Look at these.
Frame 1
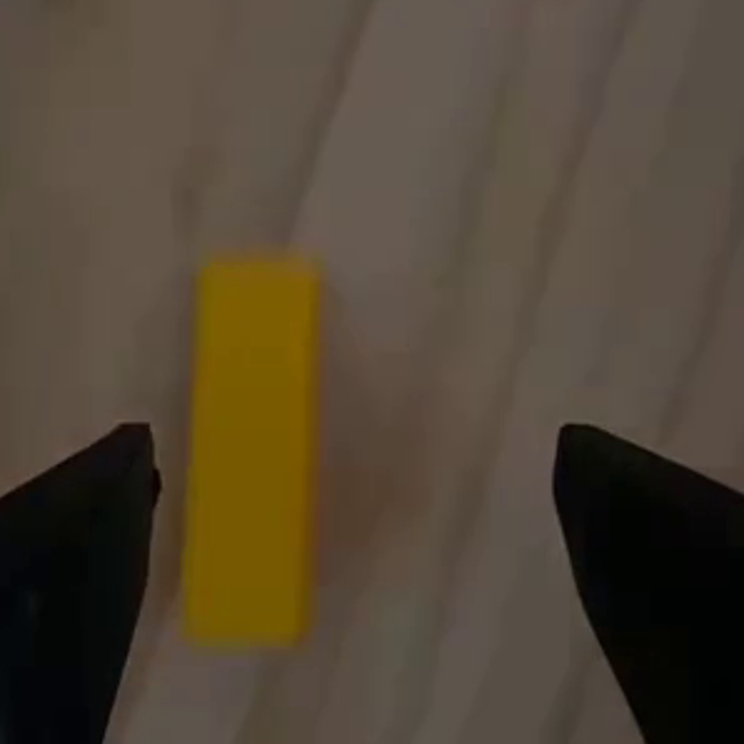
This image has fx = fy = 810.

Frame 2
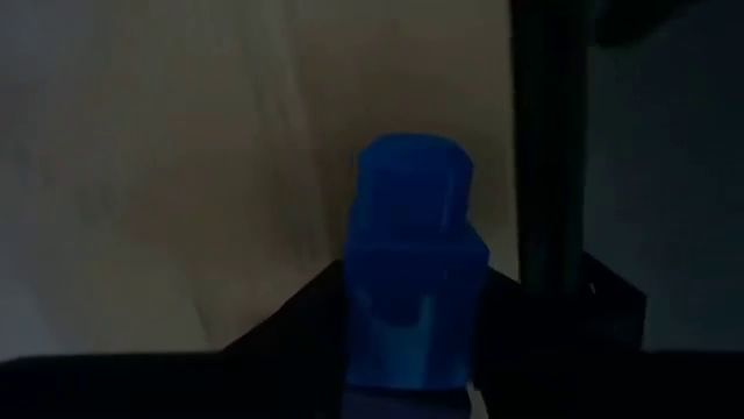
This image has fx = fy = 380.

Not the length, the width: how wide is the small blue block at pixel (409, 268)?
About 3.1 cm.
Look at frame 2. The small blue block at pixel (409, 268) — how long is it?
Looks like 6.0 cm.
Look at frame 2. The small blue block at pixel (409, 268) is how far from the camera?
I'd estimate 8.1 cm.
